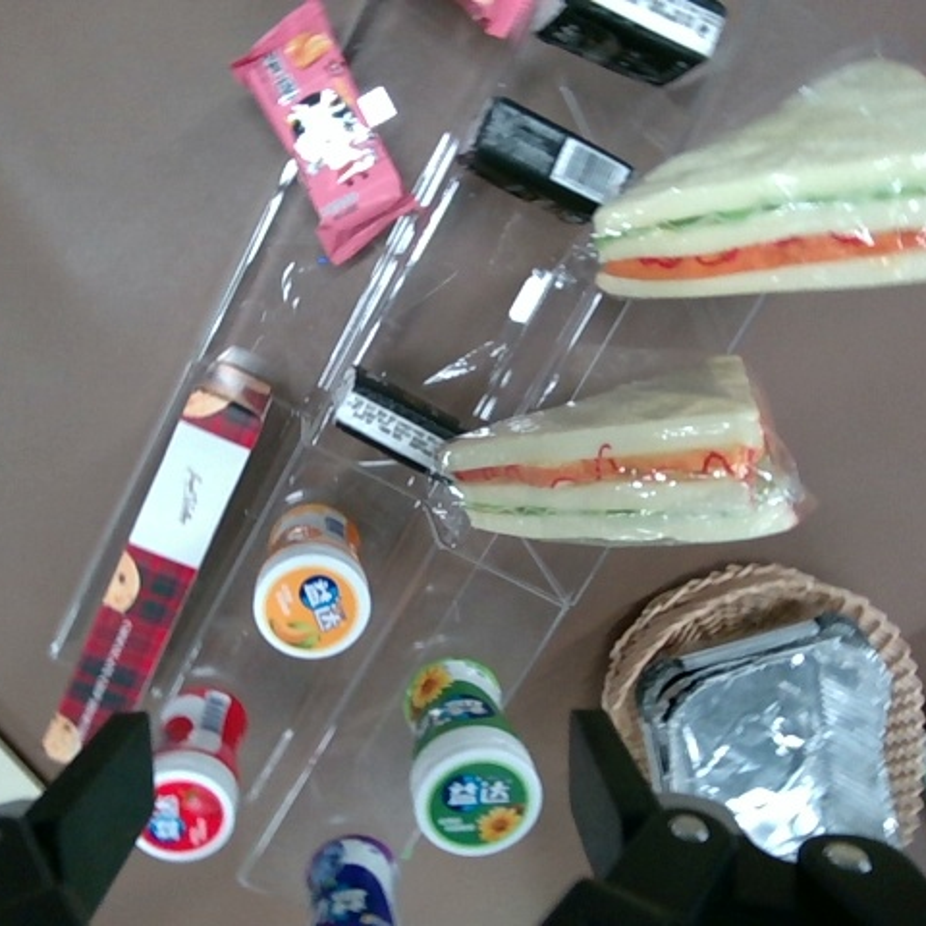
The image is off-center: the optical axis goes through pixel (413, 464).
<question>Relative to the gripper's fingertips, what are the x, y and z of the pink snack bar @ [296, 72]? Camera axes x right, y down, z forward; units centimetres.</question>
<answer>[-5.2, -25.8, 23.0]</answer>
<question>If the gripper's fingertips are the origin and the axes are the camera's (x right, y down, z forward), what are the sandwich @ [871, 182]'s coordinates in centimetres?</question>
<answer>[17.1, -15.3, 10.5]</answer>
